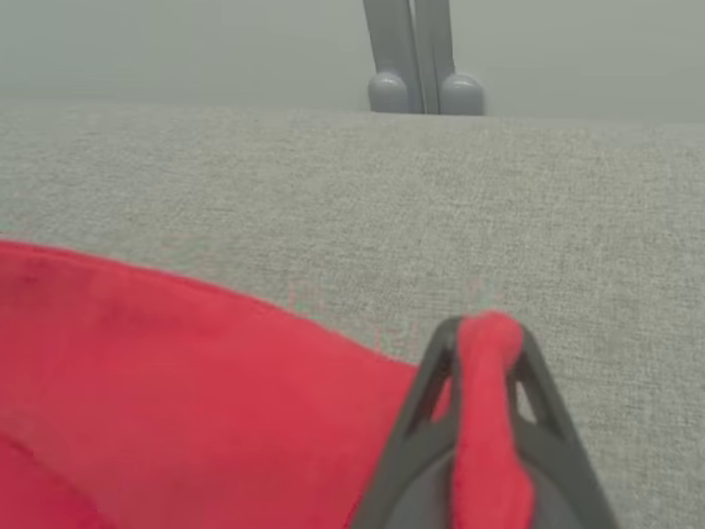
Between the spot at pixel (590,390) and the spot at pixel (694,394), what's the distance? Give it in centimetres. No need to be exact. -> Approximately 3 centimetres
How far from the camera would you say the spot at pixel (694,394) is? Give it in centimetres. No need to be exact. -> Approximately 16 centimetres
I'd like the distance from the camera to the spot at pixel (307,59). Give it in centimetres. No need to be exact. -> Approximately 63 centimetres
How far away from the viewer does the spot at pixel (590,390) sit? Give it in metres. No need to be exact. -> Approximately 0.17 metres
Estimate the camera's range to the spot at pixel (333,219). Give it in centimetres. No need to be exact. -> Approximately 25 centimetres
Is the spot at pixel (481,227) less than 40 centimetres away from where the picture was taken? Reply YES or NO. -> YES
